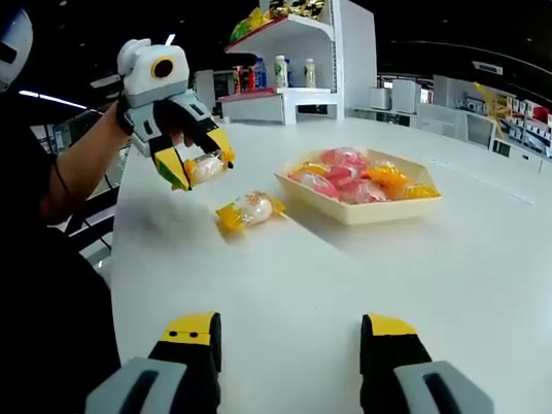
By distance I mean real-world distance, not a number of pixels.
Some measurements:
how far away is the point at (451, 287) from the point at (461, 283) About 0.014m.
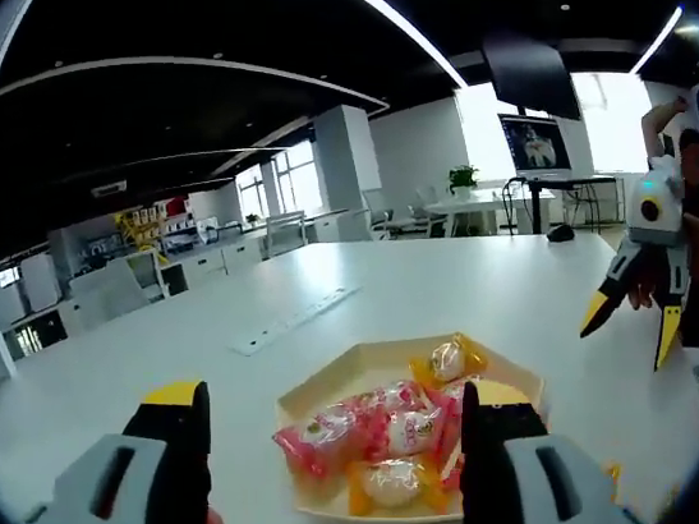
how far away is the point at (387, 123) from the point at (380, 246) About 4.366m.
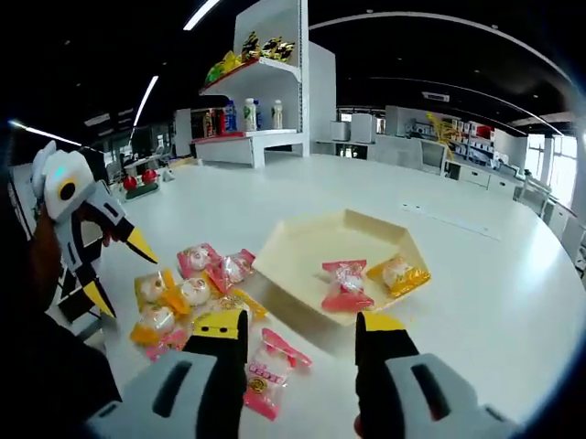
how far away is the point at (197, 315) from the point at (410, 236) About 0.281m.
